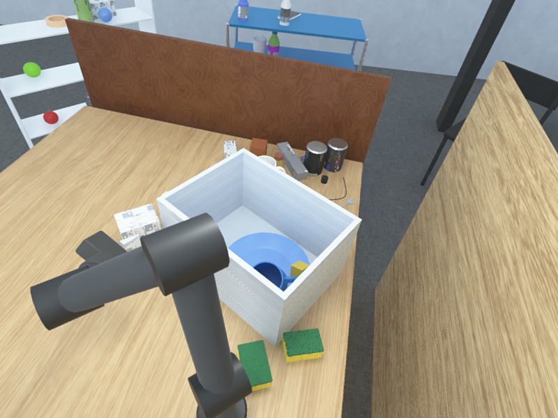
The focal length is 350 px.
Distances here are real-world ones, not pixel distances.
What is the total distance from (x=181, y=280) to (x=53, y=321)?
292 millimetres

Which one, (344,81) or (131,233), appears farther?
(344,81)

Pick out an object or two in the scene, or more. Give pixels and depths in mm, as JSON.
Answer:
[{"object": "cube", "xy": [259, 147], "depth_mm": 1305}, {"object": "sponge", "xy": [302, 345], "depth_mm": 814}, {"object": "can", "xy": [335, 155], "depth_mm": 1272}]

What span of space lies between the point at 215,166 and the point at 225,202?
0.15 m

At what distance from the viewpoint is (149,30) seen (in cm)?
202.3

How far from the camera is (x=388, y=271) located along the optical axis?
177.5 centimetres

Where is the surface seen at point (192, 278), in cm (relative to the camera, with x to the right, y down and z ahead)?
(-10.3, 8.2, 41.8)

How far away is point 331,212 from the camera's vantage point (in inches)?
35.44

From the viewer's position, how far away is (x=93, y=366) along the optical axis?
779 millimetres

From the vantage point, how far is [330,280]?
950 millimetres

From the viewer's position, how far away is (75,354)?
0.79 m

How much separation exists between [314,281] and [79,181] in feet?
2.86

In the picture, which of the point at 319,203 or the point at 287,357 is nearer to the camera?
the point at 287,357

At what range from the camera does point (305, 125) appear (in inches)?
54.90

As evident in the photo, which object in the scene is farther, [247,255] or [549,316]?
[247,255]

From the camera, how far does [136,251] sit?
1.513ft

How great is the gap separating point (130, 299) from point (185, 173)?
508mm

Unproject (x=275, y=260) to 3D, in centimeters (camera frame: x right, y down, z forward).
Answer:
(-0.9, 14.8, 101.6)
